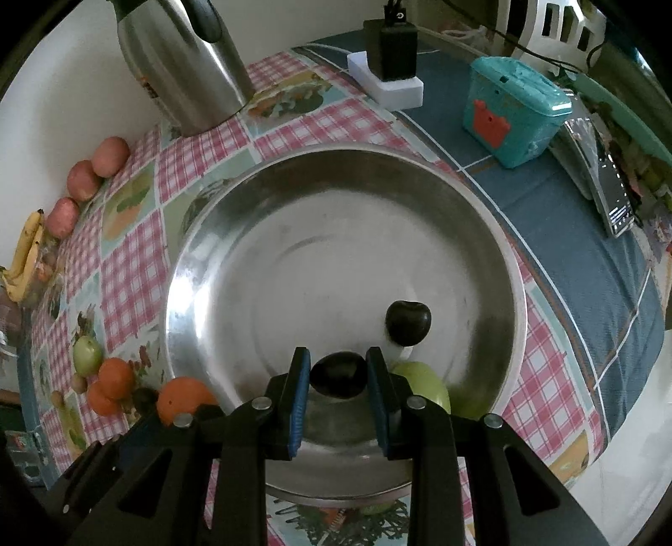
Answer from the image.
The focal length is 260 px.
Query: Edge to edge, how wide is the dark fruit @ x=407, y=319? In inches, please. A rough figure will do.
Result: 1
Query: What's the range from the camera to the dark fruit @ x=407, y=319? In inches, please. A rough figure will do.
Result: 5
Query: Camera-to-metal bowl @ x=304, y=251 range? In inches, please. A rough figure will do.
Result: 7
